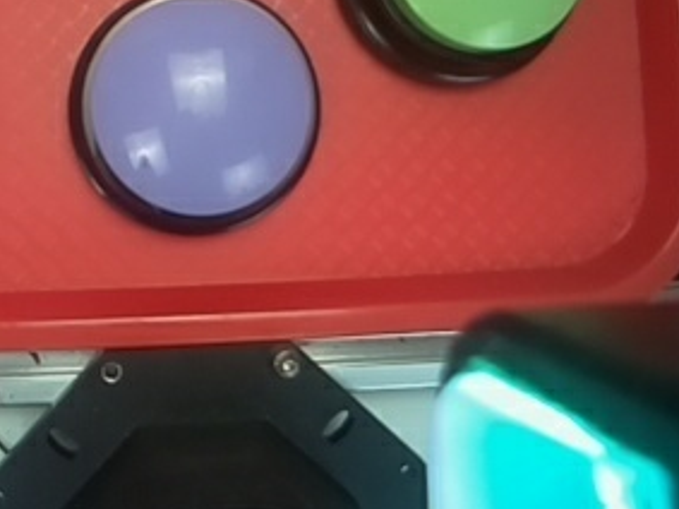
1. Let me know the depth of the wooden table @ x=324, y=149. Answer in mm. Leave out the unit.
can't see any wooden table
2. between the spot at x=370, y=294 and the lavender button @ x=195, y=102 which is further from camera
spot at x=370, y=294
3. Find the red tray. Give the pixel, then the depth in mm.
x=140, y=296, 275 mm
